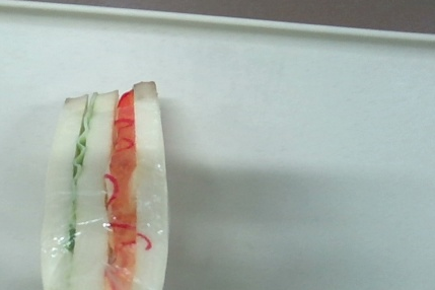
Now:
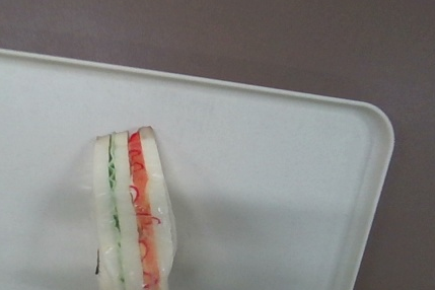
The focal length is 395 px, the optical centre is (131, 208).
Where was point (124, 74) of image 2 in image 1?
[152, 24]
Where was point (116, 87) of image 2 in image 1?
[141, 45]
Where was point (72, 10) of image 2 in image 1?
out of view
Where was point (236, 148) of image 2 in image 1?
[316, 122]
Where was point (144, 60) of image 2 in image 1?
[180, 1]
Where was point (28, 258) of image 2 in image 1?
[34, 285]
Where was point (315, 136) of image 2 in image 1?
[432, 97]
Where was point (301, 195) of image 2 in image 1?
[409, 183]
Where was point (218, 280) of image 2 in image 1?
out of view
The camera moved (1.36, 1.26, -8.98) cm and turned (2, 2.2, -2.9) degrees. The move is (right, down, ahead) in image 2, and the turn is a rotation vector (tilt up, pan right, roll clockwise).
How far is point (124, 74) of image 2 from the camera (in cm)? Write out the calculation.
In image 1: (152, 24)
Lens distortion: small
Corrected for the turn = (152, 24) rotated by (-2, -2.2, 2.9) degrees = (145, 42)
Disparity in y = 42 - 74 = -32 px
Pixels from centre = 42 - 208 = -166 px
Depth = (focal length * move down - pixels from centre * move ahead) / disparity = (395 * 1.26 - (-166) * (-8.98)) / (-32) = (497.7 - 1490.68) / (-32) = -992.98 / (-32) = 31.0 cm
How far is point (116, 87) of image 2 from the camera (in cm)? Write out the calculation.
In image 1: (141, 45)
Lens distortion: small
Corrected for the turn = (141, 45) rotated by (-2, -2.2, 2.9) degrees = (134, 61)
Disparity in y = 61 - 87 = -26 px
Pixels from centre = 61 - 208 = -147 px
Depth = (focal length * move down - pixels from centre * move ahead) / disparity = (395 * 1.26 - (-147) * (-8.98)) / (-26) = (497.7 - 1320.06) / (-26) = -822.36 / (-26) = 31.6 cm
